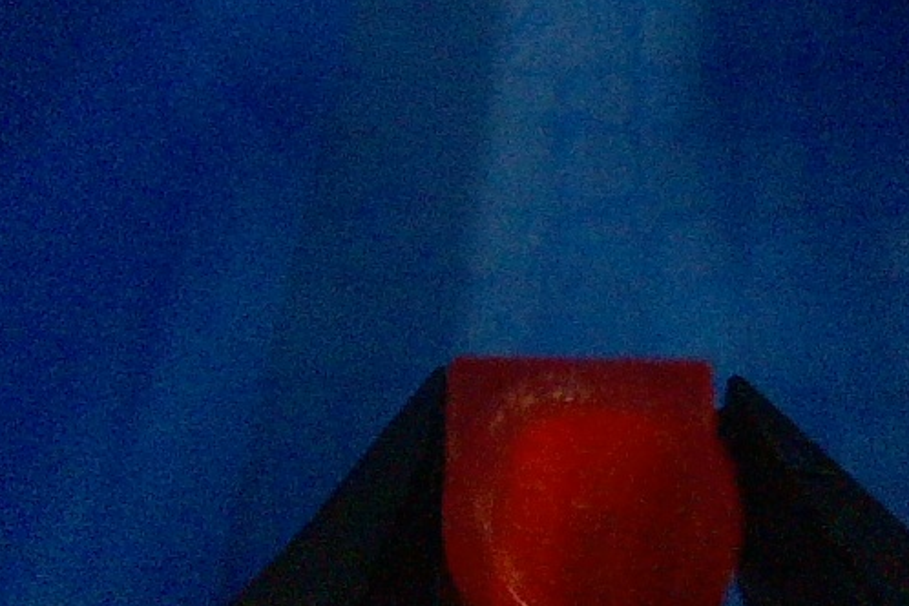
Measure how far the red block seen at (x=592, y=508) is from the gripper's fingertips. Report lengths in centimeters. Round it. That's about 3 cm.
